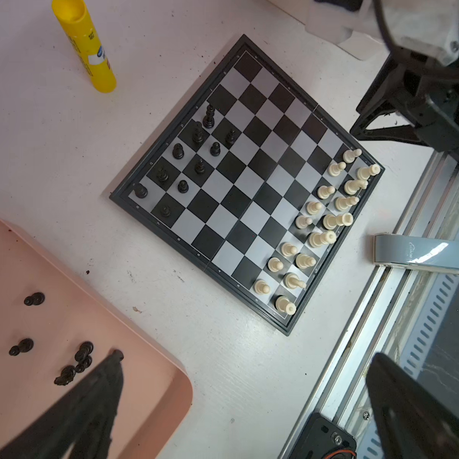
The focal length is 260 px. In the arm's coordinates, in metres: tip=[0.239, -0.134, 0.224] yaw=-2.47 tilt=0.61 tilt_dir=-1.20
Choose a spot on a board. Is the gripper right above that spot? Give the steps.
Board: at (255, 174)
Spot straight below the gripper: (203, 293)
Offset right in the image: about 0.059 m
Offset up in the image: about 0.132 m
Image right, in the arm's axes = (cos(yaw), sin(yaw)) = (cos(-2.47), sin(-2.47)) = (-0.783, -0.622)
Image up, in the arm's axes = (-sin(yaw), cos(yaw)) = (0.622, -0.783)
Move = offset right * image right + offset up * image up = 0.059 * (-0.783, -0.622) + 0.132 * (0.622, -0.783) = (0.036, -0.140) m
New position = tip + move = (0.239, -0.134) + (0.036, -0.140) = (0.275, -0.274) m
Distance to move = sqrt(0.036^2 + (-0.140)^2) = 0.145 m
Lined up (within 0.02 m)? 0.145 >= 0.02, so no
